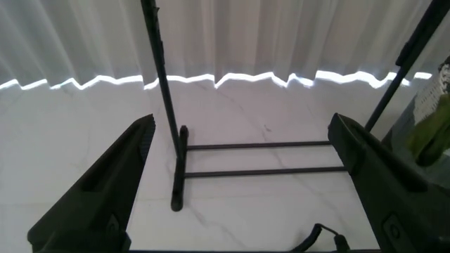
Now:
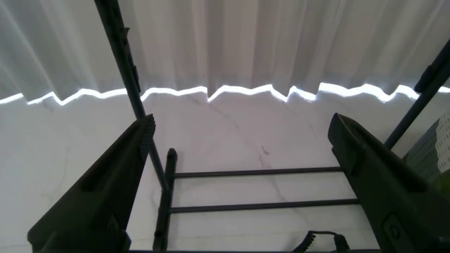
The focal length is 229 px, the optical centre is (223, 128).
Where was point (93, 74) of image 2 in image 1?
[110, 62]
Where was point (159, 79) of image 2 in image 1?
[170, 68]
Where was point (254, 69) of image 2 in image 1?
[256, 59]
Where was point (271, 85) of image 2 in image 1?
[272, 72]
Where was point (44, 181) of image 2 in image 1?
[72, 152]
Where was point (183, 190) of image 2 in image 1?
[195, 160]
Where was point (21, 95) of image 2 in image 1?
[45, 81]
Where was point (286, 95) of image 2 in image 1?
[286, 81]
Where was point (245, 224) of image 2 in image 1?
[250, 186]
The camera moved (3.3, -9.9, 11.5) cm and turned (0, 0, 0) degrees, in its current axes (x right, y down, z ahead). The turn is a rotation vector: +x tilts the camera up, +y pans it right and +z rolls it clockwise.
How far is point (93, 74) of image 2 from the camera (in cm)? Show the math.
Match in image 1: (110, 62)
Lens distortion: small
With the camera's turn undone = (110, 62) rotated by (0, 0, 0) degrees = (110, 62)
Disparity in x = 110 − 93 = 17 px
Pixels from centre = 110 − 223 = -113 px
Depth = (focal length × move right − pixels from centre × move ahead) ÷ disparity = (229 × 3.3 − (-113) × 11.5) ÷ 17 = (755.7 − (-1299.5)) ÷ 17 = 2055.2 ÷ 17 = 120.9 cm
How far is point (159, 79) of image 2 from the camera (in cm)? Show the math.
Match in image 1: (170, 68)
Lens distortion: small
With the camera's turn undone = (170, 68) rotated by (0, 0, 0) degrees = (170, 68)
Disparity in x = 170 − 159 = 11 px
Pixels from centre = 170 − 223 = -53 px
Depth = (focal length × move right − pixels from centre × move ahead) ÷ disparity = (229 × 3.3 − (-53) × 11.5) ÷ 11 = (755.7 − (-609.5)) ÷ 11 = 1365.2 ÷ 11 = 124.1 cm
